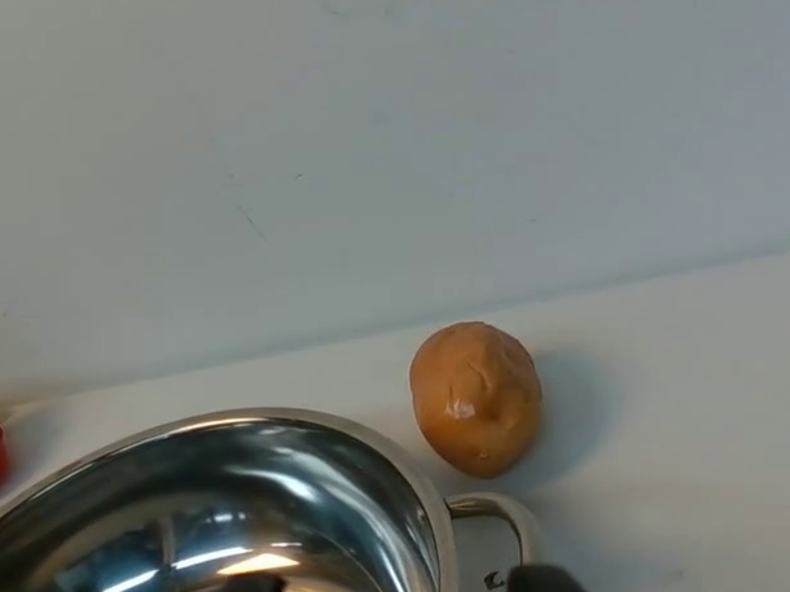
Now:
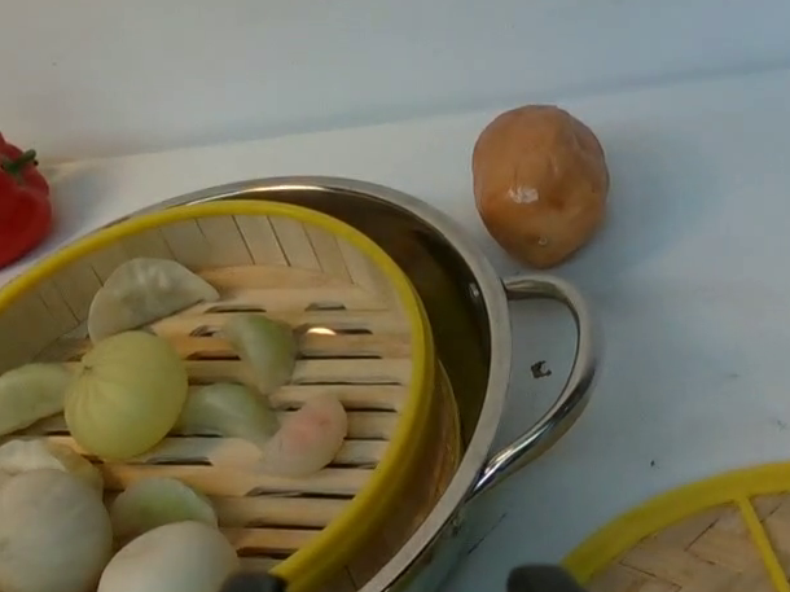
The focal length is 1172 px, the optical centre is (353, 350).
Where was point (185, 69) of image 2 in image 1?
[130, 309]
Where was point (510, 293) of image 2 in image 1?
[454, 512]
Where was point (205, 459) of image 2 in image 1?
out of view
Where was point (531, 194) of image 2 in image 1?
[468, 410]
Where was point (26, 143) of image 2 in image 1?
out of view
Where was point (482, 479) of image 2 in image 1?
out of view
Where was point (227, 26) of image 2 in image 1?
[167, 268]
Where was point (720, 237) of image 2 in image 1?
[651, 437]
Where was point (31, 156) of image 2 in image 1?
out of view
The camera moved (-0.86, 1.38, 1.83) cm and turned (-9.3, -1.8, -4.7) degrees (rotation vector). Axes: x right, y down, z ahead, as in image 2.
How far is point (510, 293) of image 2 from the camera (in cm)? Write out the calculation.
Same point in image 1: (454, 512)
Lens distortion: small
Corrected for the turn = (454, 512) rotated by (9.3, 1.8, 4.7) degrees = (484, 330)
Disparity in y = 330 − 293 = 37 px
Pixels from centre = 330 − 350 = -20 px
Depth = (focal length × move down − pixels from centre × move ahead) ÷ disparity = (1172 × 1.38 − (-20) × 1.83) ÷ 37 = (1617.36 − (-36.6)) ÷ 37 = 1653.96 ÷ 37 = 44.7 cm
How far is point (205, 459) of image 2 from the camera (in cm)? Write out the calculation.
Same point in image 1: out of view, so can't triangulate
Depth ≈ 46.6 cm
